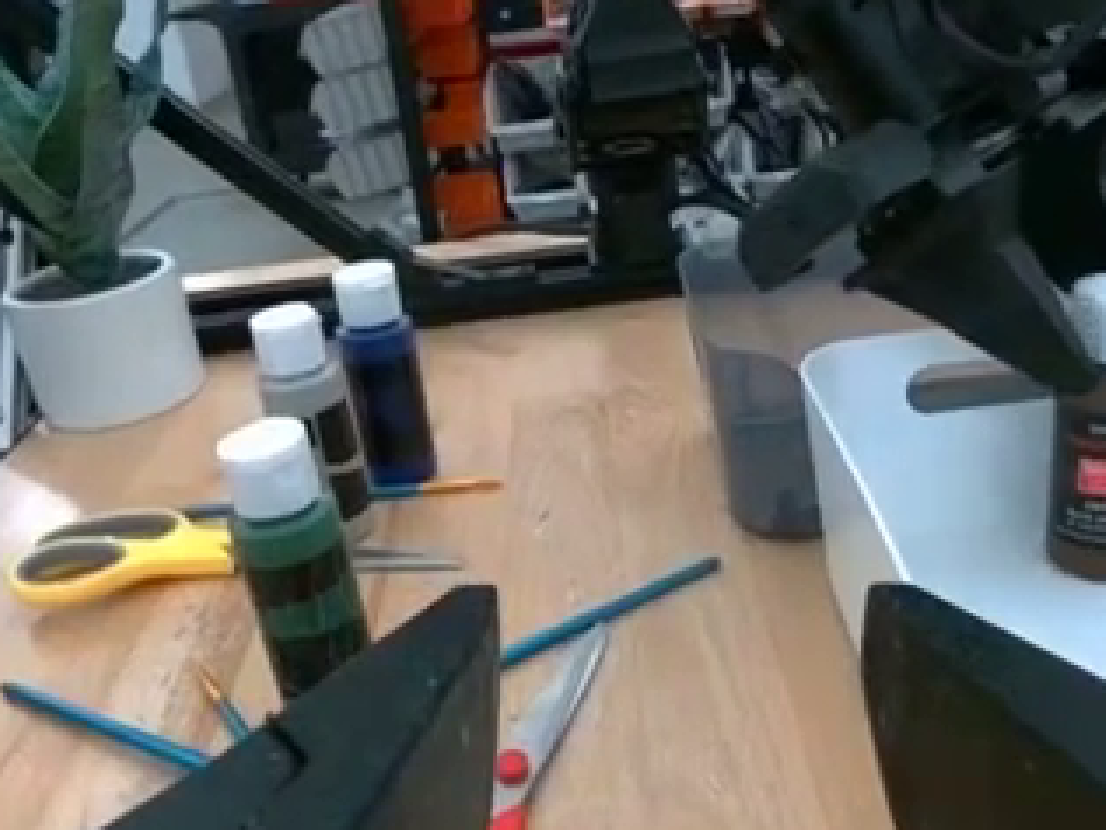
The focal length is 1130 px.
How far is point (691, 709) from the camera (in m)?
0.35
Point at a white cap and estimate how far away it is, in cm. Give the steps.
Location: (264, 450)
Edge pixels: (255, 421), (285, 518)
Size in pixels = sqrt((285 - 255)**2 + (518 - 421)**2) = 102 px
True size ~ 3.1 cm
Depth = focal length * true size / size in pixels = 1130 * 3.1 / 102 = 34.3 cm
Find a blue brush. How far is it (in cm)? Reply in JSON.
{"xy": [698, 569], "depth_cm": 42.0}
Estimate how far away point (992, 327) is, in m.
0.34
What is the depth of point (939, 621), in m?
0.09
